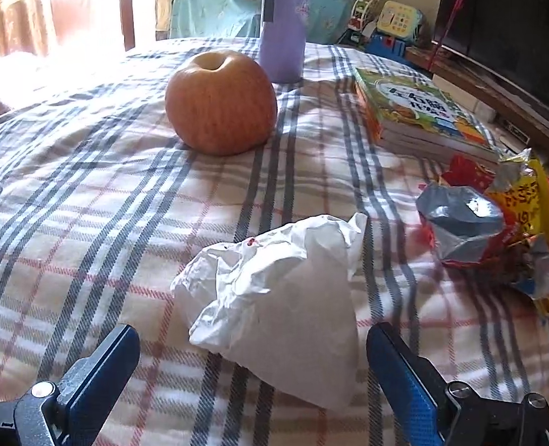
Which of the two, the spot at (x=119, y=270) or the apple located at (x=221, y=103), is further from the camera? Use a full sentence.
Of the spot at (x=119, y=270) and the apple located at (x=221, y=103), the one sitting further away is the apple located at (x=221, y=103).
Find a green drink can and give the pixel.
This photo doesn't show any green drink can.
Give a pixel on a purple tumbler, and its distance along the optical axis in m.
(x=286, y=19), 0.330m
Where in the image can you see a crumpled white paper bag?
(x=281, y=292)
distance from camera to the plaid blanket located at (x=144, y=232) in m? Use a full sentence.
The distance between the lens and the plaid blanket located at (x=144, y=232) is 0.171m.
